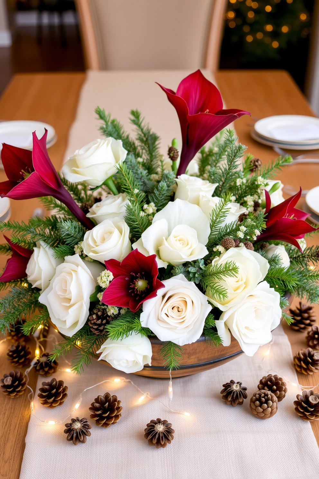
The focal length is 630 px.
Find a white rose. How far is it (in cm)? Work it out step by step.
Pixel: (71, 293)
Endpoints: (59, 331), (81, 259)
Size in pixels = sqrt((81 - 59)^2 + (331 - 259)^2) = 75 px
Physical size: about 9.3 cm
Distance from the camera = focal length * physical size / size in pixels = 630 * 9.3 / 75 = 78.1 cm
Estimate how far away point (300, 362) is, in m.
0.880
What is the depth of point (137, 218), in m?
0.795
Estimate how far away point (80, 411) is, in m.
0.834
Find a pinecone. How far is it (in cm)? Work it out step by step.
Pixel: (105, 410)
Endpoints: (99, 425), (112, 395)
Size in pixels = sqrt((112 - 99)^2 + (425 - 395)^2) = 33 px
Physical size: about 4.2 cm
Distance from the camera = focal length * physical size / size in pixels = 630 * 4.2 / 33 = 80.2 cm
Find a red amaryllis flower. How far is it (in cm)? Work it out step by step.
Pixel: (198, 114)
Endpoints: (184, 172), (199, 70)
Size in pixels = sqrt((199 - 184)^2 + (172 - 70)^2) = 103 px
Physical size: about 14.3 cm
Distance from the camera = focal length * physical size / size in pixels = 630 * 14.3 / 103 = 87.5 cm
